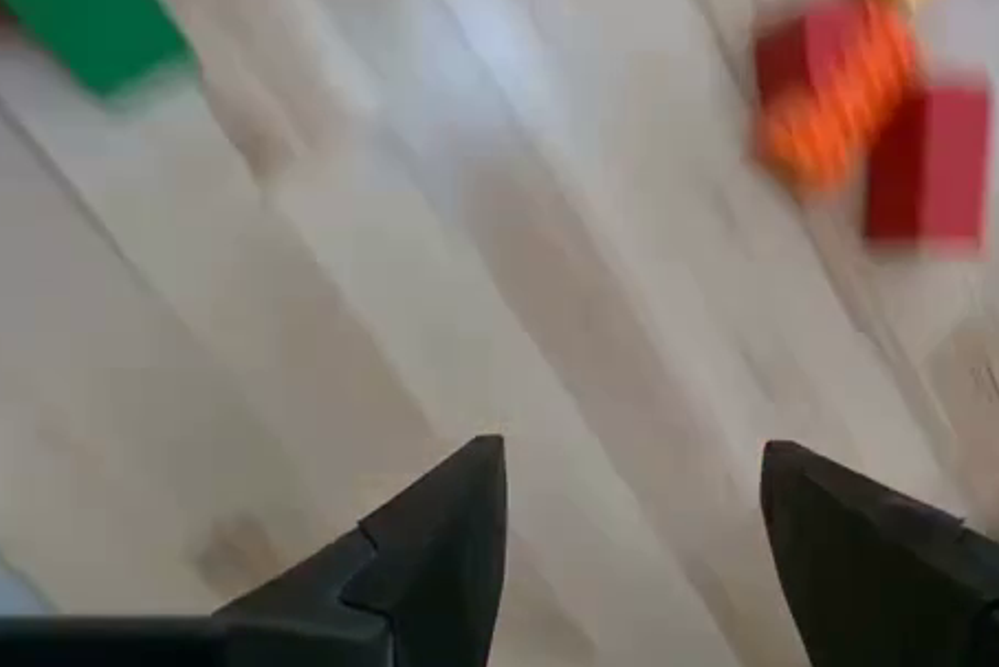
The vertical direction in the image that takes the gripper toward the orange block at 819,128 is up.
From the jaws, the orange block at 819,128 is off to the right as seen in the photo.
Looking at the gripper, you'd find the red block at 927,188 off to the right in this shot.
